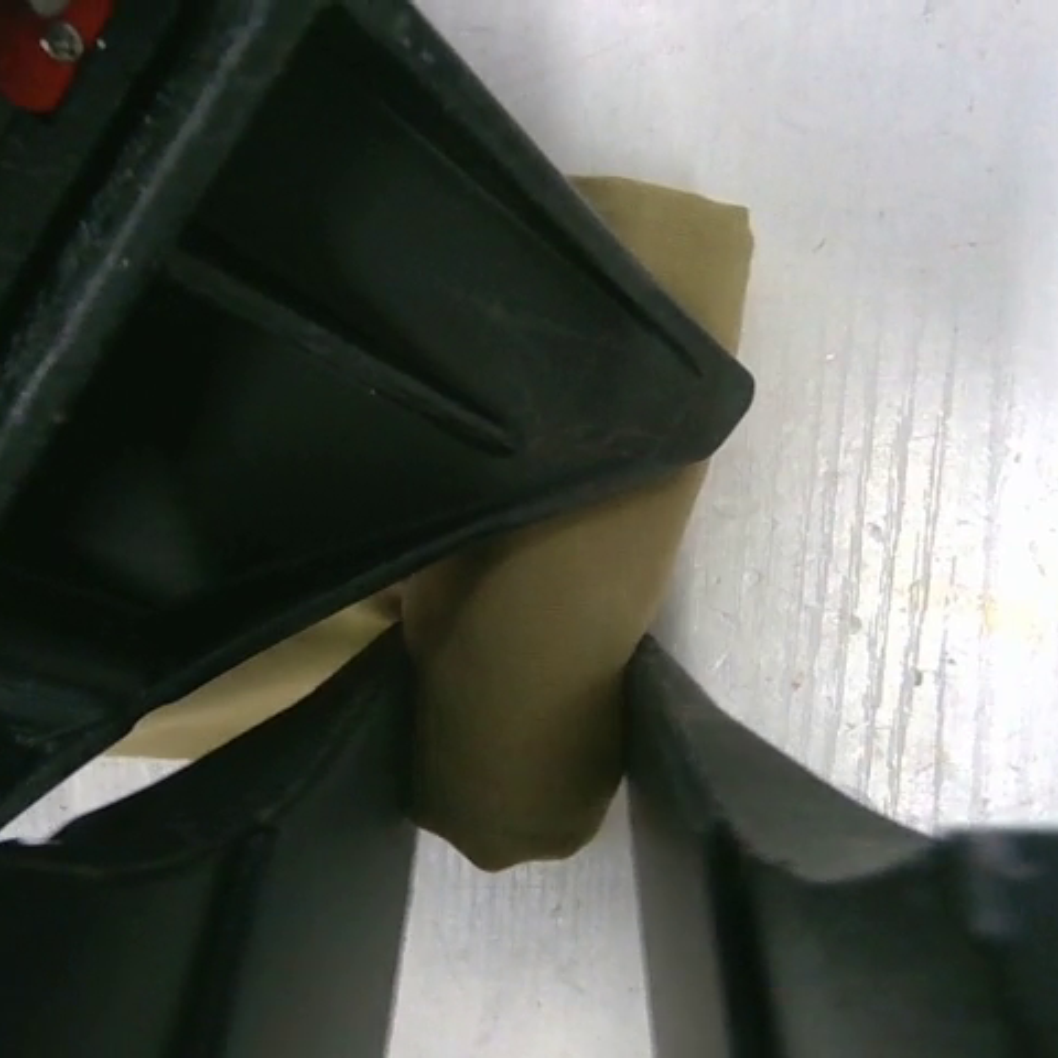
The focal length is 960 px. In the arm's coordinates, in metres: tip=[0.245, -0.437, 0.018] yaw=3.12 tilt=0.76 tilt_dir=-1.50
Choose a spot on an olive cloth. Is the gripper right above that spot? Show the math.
Olive cloth: pixel (525, 616)
Going straight down, the gripper lands at: (524, 649)
Gap right in the image ≈ 0.004 m
Gap up in the image ≈ 0.011 m
Image right, in the arm's axes = (cos(yaw), sin(yaw)) = (cos(3.12), sin(3.12)) = (-1.000, 0.022)
Image up, in the arm's axes = (-sin(yaw), cos(yaw)) = (-0.022, -1.000)
Move = gap right × image right + gap up × image up = 0.004 × (-1.000, 0.022) + 0.011 × (-0.022, -1.000) = (-0.004, -0.011) m
Target = tip + move = (0.245, -0.437) + (-0.004, -0.011) = (0.241, -0.448) m
Distance to move = √((-0.004)² + (-0.011)²) = 0.012 m
Lined up (within 0.02 m)? 0.012 < 0.02, so yes
